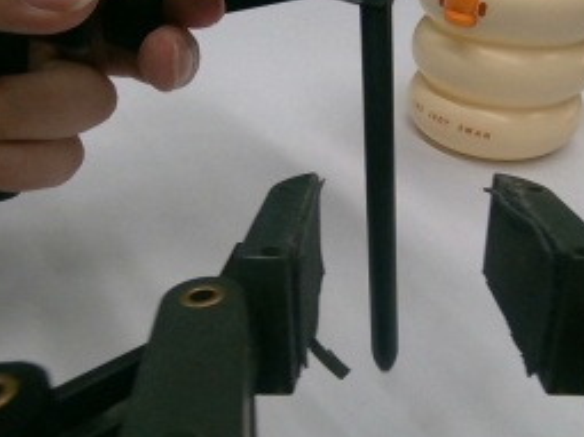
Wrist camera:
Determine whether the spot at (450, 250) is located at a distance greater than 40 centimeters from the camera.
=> no
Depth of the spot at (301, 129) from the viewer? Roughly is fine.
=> roughly 30 centimeters
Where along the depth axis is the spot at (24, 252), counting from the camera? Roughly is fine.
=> roughly 22 centimeters
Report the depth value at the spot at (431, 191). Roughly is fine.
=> roughly 24 centimeters
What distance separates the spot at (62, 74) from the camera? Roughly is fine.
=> roughly 15 centimeters
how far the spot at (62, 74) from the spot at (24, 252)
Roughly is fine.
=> roughly 10 centimeters
